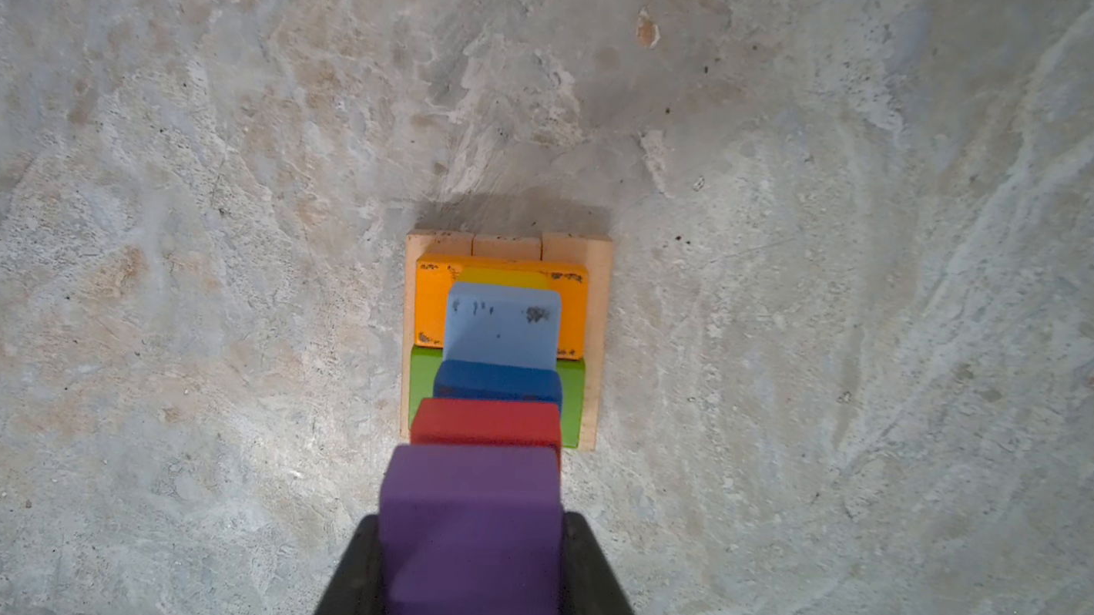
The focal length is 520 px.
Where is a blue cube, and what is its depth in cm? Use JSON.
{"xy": [493, 384], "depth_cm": 12.3}
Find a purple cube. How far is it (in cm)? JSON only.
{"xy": [470, 543], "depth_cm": 8.4}
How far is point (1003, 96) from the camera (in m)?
0.177
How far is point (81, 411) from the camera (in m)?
0.230
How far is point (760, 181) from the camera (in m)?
0.189
